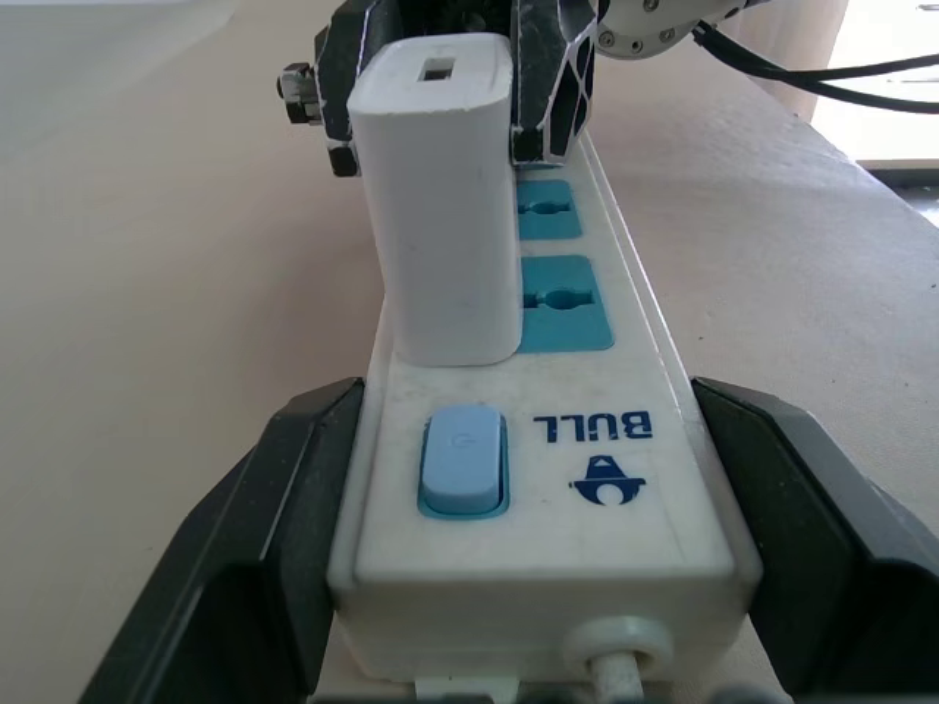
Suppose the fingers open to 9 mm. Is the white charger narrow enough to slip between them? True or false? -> false
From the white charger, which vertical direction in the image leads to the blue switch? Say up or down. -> down
